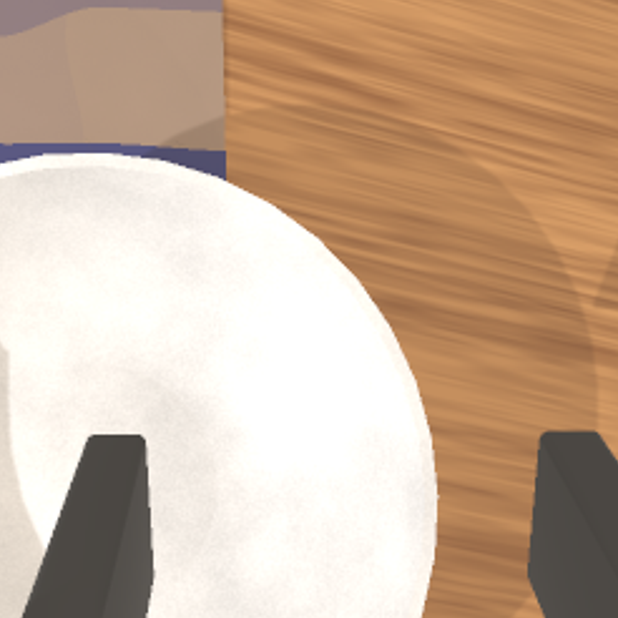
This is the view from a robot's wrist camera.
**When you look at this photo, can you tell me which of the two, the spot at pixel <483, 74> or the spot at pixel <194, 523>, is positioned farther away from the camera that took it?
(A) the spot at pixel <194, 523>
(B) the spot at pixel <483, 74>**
(B) the spot at pixel <483, 74>

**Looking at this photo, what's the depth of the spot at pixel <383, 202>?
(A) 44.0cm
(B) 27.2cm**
(B) 27.2cm

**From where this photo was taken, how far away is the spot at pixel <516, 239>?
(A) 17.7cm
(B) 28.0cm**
(B) 28.0cm

